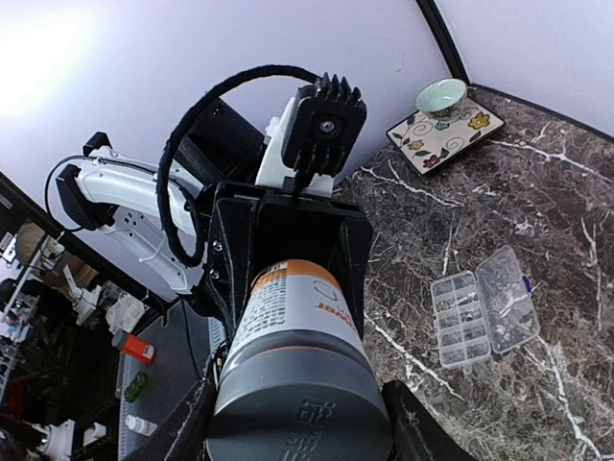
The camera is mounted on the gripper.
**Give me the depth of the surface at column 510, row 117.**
I'd estimate 53.7 centimetres.

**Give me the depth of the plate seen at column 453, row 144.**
I'd estimate 57.9 centimetres.

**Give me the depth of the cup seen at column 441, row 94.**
I'd estimate 62.6 centimetres.

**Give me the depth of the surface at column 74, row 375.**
I'd estimate 272.1 centimetres.

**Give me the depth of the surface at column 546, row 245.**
I'd estimate 36.4 centimetres.

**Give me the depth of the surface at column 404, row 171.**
I'd estimate 63.8 centimetres.

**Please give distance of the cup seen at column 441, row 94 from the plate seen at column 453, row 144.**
It's about 13.6 centimetres.

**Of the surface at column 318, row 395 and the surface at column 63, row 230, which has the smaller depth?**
Looks like the surface at column 318, row 395.

